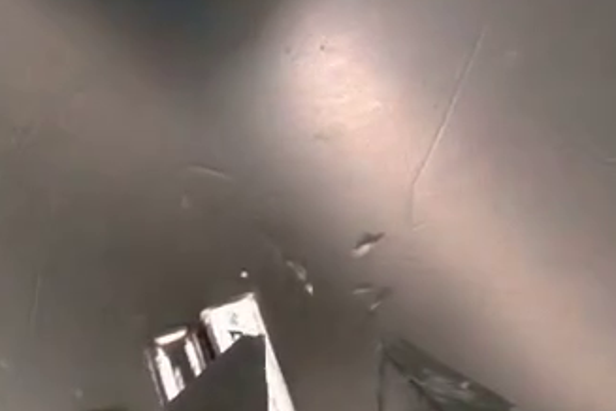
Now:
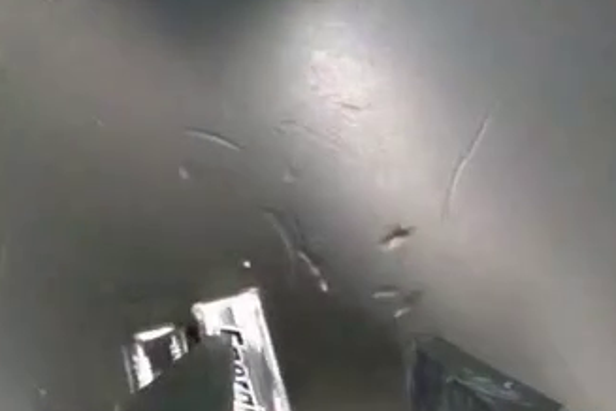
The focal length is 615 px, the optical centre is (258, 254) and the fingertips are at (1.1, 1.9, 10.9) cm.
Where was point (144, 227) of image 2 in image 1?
[154, 249]
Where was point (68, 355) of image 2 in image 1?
[98, 360]
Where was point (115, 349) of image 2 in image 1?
[138, 352]
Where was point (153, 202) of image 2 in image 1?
[161, 228]
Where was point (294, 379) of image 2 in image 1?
[290, 367]
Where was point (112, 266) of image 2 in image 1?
[129, 284]
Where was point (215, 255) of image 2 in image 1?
[217, 268]
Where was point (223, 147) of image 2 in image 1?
[216, 178]
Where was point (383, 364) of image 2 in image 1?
[363, 350]
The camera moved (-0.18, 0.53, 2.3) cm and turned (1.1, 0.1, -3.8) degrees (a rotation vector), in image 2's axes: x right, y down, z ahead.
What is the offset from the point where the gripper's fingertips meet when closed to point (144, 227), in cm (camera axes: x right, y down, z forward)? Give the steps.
Same point in image 1: (154, 249)
Lens distortion: small
Without the rotation = (154, 249) rotated by (-1.1, -0.1, 3.8) degrees = (153, 254)
Shift in y = 254 - 227 = 27 px
Pixels from centre = 254 - 254 = 0 px
Depth = (focal length × move down - pixels from centre × move ahead) / shift = (615 × 0.53 - 0 × 2.3) / 27 = (325.95 - 0) / 27 = 325.95 / 27 = 12.1 cm
Right of the camera = (x - centre x) × depth / focal length = (144 - 258) × 12.1 / 615 = -2.2 cm
Down from the camera = (y - centre y) × depth / focal length = (227 - 254) × 12.1 / 615 = -0.5 cm
From the fingertips = (right, down, depth) - fingertips = (-2.2, -0.5, 12.1) - (1.1, 1.9, 10.9) = (-3.3, -2.4, 1.2) cm
Would the fingertips close on that exact spot? no
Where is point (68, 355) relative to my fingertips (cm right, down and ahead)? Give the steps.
Same point in image 1: (98, 360)
Lens distortion: small
Without the rotation = (98, 360) rotated by (-1.1, -0.1, 3.8) degrees = (89, 361)
Shift in x = 89 - 68 = 21 px
Pixels from centre = 89 - 258 = -169 px
Depth = (focal length × move right - pixels from centre × move ahead) / shift = (615 × (-0.18) - (-169) × 2.3) / 21 = (-110.7 - (-388.7)) / 21 = 278 / 21 = 13.2 cm
Right of the camera = (x - centre x) × depth / focal length = (68 - 258) × 13.2 / 615 = -4.1 cm
Down from the camera = (y - centre y) × depth / focal length = (355 - 254) × 13.2 / 615 = 2.2 cm
From the fingertips = (right, down, depth) - fingertips = (-4.1, 2.2, 13.2) - (1.1, 1.9, 10.9) = (-5.2, 0.3, 2.3) cm
Would the fingertips close on that exact spot? no
